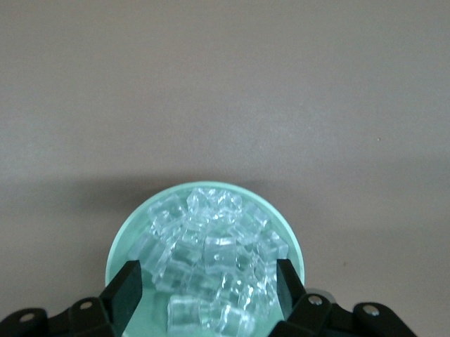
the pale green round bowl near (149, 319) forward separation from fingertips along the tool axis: 2.7 cm
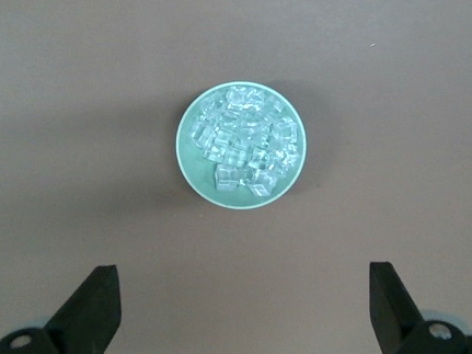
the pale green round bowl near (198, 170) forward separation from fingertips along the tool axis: 28.2 cm
